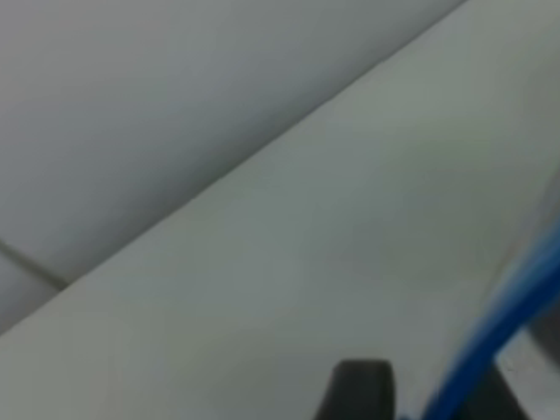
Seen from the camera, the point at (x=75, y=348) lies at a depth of 36 centimeters.
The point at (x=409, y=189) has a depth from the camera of 33 centimeters.
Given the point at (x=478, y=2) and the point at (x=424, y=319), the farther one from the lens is the point at (x=478, y=2).
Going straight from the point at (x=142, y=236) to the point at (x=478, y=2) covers 15 centimeters.
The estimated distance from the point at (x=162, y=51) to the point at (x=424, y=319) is 13 centimeters.
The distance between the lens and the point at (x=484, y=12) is 36 centimeters.
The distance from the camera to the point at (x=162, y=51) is 36 centimeters.
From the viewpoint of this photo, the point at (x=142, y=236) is 38 centimeters away.
